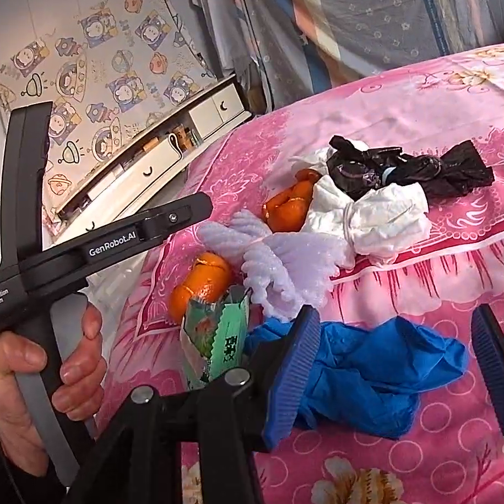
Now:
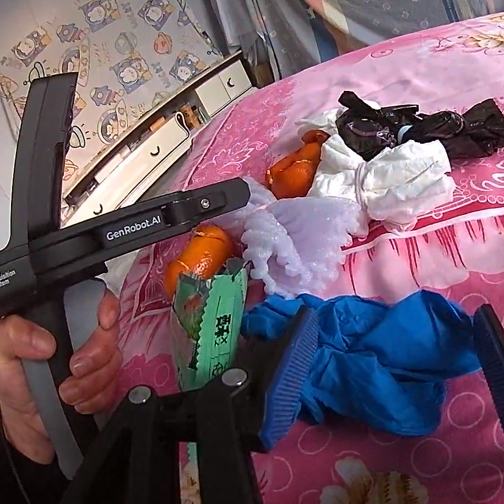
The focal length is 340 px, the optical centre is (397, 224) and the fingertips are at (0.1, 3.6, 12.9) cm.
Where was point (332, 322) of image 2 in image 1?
[324, 342]
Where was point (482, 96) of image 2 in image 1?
[462, 136]
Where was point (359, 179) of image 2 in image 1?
[347, 217]
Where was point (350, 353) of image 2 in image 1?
[338, 369]
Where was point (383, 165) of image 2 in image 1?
[368, 206]
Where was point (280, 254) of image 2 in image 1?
[277, 282]
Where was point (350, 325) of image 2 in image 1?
[338, 346]
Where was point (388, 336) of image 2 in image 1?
[369, 355]
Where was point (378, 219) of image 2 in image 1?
[363, 254]
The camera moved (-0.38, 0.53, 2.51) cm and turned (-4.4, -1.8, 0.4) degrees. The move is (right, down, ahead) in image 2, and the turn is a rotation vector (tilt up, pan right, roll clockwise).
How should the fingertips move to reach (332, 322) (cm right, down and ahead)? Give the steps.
Match in image 1: (324, 342)
Lens distortion: small
Without the rotation = (324, 342) rotated by (4.4, 1.8, -0.4) degrees = (337, 313)
Parallax in y = 313 − 322 = -9 px, too small to triangulate
Depth by eye ≈ 12.1 cm
Right of the camera ≈ -2.4 cm
Down from the camera ≈ 3.7 cm
From the fingertips = (right, down, depth) − fingertips = (-2.4, 3.7, 12.1) − (0.1, 3.6, 12.9) = (-2.5, 0.1, -0.8) cm
Between the fingers? maybe
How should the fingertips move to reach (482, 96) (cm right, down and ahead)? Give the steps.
Match in image 1: (462, 136)
Lens distortion: too large to triangulate
Depth by eye ≈ 28.8 cm
Right of the camera ≈ 7.8 cm
Down from the camera ≈ -11.7 cm
From the fingertips = (right, down, depth) − fingertips = (7.8, -11.7, 28.8) − (0.1, 3.6, 12.9) = (7.7, -15.3, 15.9) cm
Between the fingers? no
